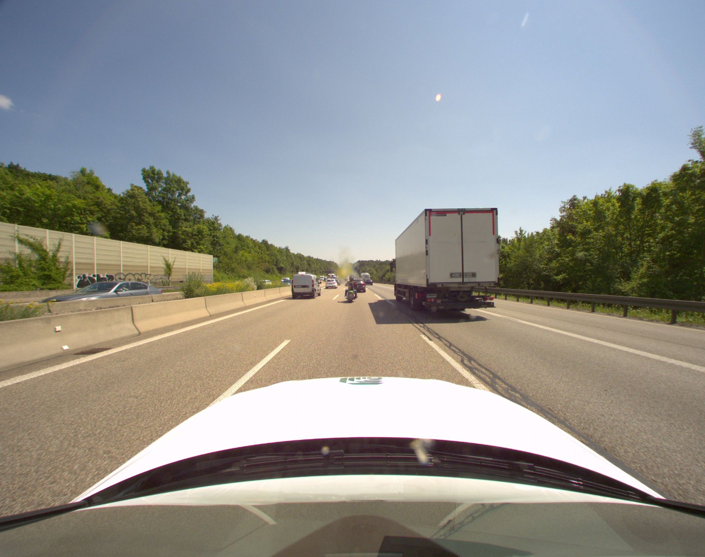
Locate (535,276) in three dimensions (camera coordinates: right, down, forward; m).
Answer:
(16.58, -0.03, 24.56)

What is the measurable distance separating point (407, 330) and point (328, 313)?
492 centimetres

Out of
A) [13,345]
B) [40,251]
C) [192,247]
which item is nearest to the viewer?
[13,345]

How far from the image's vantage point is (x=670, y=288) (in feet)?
48.5

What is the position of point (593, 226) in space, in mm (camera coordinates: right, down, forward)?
(20053, -4257, 22441)

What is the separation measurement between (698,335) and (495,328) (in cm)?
447

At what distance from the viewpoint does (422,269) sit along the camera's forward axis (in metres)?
9.94

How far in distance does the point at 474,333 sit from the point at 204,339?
7057 millimetres

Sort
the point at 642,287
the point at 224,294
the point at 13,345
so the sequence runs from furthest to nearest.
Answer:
the point at 642,287
the point at 224,294
the point at 13,345

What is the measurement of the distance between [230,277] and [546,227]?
216 ft

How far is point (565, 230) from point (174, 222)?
52.6 meters

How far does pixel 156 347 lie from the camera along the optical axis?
6.12 meters

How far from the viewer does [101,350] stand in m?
5.93

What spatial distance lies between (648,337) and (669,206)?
16.8 meters

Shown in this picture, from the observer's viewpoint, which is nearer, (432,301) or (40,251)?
(432,301)

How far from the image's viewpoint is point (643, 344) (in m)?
5.59

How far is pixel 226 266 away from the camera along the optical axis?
234 ft

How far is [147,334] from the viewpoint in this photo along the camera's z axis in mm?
7565

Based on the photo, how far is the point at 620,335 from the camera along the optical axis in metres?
6.52

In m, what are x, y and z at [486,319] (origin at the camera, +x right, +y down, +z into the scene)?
(4.56, 1.47, 9.33)

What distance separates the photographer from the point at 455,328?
7829 mm

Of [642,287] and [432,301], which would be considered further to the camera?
[642,287]

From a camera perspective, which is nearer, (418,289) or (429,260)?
(429,260)
